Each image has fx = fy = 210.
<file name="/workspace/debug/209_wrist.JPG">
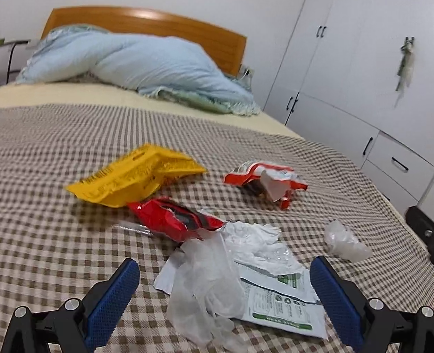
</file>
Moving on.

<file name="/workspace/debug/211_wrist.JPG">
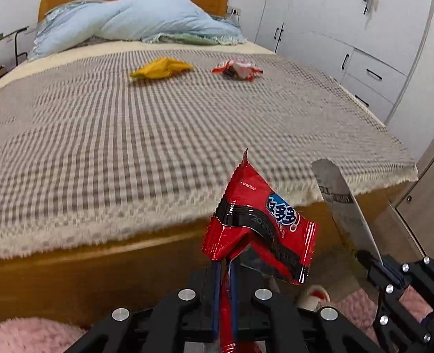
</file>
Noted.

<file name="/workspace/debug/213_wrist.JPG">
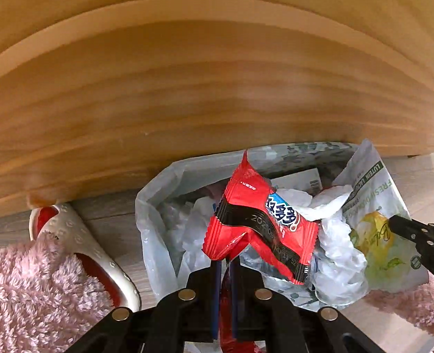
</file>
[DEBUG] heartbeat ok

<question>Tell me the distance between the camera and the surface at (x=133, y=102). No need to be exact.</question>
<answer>roughly 90 millimeters</answer>
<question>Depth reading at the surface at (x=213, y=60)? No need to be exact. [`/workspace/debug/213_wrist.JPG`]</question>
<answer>roughly 76 millimeters</answer>
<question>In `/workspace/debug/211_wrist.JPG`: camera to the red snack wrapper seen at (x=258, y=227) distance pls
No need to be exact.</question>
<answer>roughly 113 millimeters</answer>
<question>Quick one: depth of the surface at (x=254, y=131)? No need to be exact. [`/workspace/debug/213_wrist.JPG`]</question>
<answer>roughly 156 millimeters</answer>
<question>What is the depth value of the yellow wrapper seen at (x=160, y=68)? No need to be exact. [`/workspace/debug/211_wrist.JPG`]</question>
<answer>roughly 449 millimeters</answer>
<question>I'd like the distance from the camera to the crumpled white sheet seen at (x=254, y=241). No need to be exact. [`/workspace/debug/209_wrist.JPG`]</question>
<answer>roughly 231 millimeters</answer>
